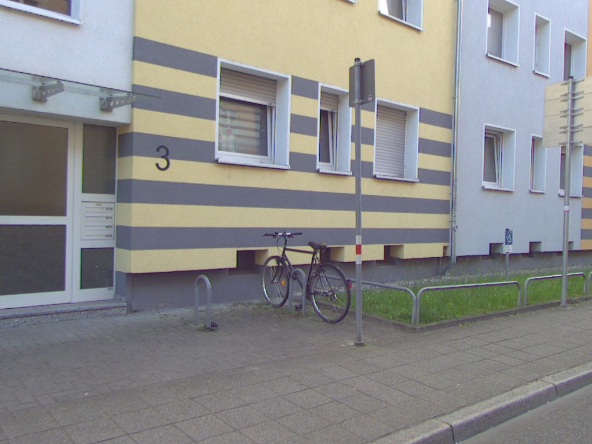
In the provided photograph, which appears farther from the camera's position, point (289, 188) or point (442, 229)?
point (442, 229)

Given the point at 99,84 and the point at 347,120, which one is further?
the point at 347,120

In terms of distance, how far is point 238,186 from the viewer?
7.53 metres

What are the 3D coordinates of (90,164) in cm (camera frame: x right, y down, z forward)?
(-250, -67, 659)

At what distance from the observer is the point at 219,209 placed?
7378mm

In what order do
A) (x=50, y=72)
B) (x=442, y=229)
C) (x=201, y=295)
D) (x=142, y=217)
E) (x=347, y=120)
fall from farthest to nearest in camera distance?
(x=442, y=229)
(x=347, y=120)
(x=201, y=295)
(x=142, y=217)
(x=50, y=72)

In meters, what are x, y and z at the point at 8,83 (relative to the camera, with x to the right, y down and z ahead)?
(-3.02, -1.40, 5.68)

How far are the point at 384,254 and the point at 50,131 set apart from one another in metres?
5.73

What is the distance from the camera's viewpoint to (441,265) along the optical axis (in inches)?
431

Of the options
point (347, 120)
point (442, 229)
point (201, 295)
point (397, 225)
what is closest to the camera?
point (201, 295)

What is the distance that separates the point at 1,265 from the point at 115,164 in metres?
1.72

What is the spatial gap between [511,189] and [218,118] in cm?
778

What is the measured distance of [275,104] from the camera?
27.2 feet

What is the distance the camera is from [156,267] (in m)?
6.72

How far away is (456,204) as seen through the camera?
10.7 m

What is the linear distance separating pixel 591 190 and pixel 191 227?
11979 mm

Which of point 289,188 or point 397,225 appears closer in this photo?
point 289,188

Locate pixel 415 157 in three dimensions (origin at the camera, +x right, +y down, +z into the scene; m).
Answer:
(2.28, -1.19, 10.24)

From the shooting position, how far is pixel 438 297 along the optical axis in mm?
7757

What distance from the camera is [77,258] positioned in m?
6.57

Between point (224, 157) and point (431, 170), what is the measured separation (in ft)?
15.0

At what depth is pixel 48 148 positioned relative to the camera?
787 centimetres

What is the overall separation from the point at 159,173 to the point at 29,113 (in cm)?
159
